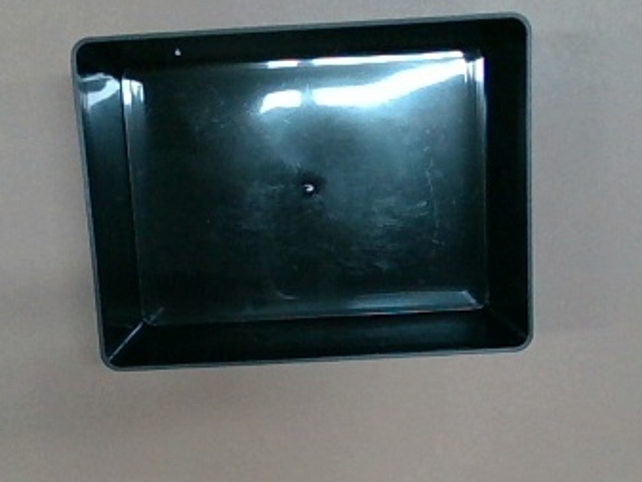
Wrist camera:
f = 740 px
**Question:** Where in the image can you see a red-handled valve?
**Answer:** No red-handled valve in this image.

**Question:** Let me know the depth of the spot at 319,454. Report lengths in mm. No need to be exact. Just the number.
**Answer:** 661

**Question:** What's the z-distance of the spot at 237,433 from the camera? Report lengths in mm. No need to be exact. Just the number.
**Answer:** 658

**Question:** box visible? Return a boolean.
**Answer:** True

